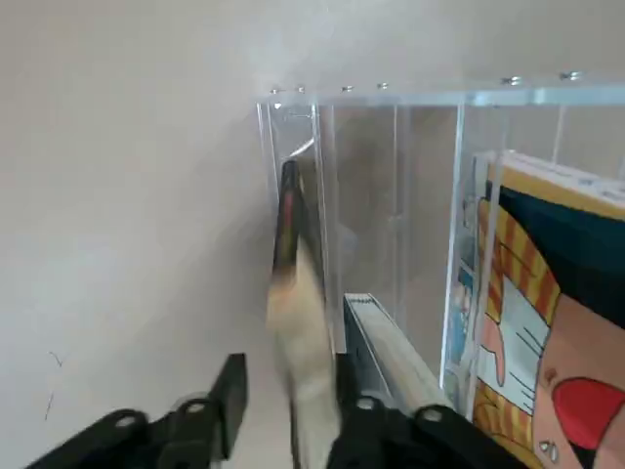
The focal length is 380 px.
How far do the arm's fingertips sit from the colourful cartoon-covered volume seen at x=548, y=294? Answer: approximately 97 millimeters
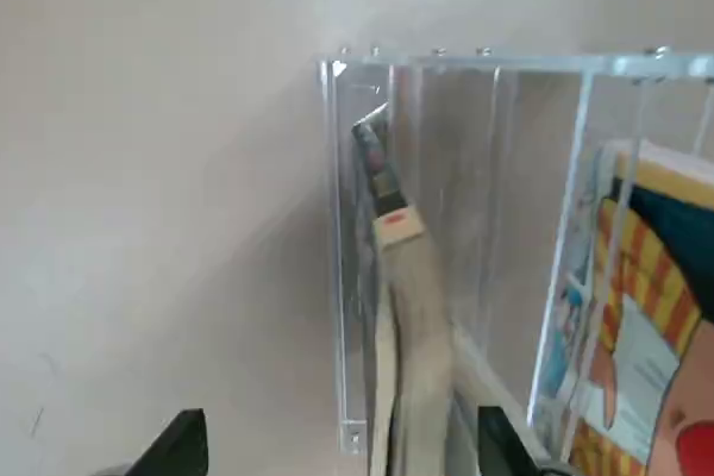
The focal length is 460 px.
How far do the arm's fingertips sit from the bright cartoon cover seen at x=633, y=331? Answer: approximately 92 millimeters
